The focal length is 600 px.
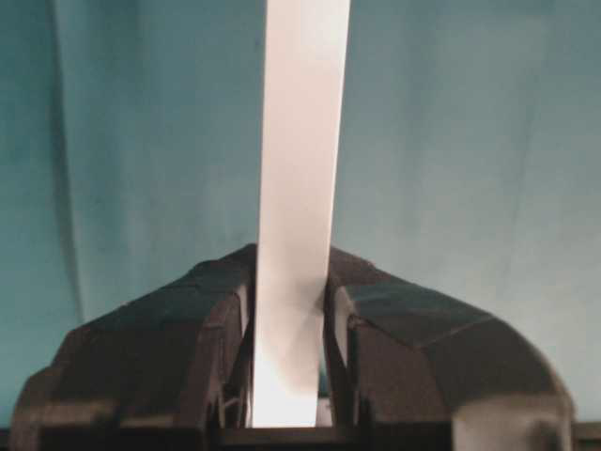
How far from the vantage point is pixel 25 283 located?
18.10 inches

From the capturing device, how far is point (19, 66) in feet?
1.335

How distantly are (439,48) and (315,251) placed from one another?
0.332 metres

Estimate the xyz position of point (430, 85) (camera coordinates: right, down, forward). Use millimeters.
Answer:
(100, -97, 424)

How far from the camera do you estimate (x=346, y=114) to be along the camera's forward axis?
0.428 metres

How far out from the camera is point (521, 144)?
1.406 ft

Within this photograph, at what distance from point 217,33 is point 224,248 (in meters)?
0.154

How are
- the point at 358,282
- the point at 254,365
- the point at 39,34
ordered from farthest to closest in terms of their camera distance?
the point at 39,34
the point at 254,365
the point at 358,282

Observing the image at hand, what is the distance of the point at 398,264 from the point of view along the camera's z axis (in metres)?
0.455

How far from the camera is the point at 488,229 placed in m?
0.449

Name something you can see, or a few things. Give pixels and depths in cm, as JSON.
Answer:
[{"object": "board", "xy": [300, 141], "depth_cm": 11.8}]

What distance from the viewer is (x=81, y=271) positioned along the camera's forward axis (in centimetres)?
45.7

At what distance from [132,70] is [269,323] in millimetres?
329

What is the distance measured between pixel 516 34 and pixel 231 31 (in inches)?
7.64

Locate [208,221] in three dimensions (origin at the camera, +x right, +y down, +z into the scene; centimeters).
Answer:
(-6.0, 0.0, 44.4)

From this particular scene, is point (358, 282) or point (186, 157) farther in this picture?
point (186, 157)

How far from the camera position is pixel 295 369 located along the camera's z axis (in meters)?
0.134

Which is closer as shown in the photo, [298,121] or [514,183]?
[298,121]
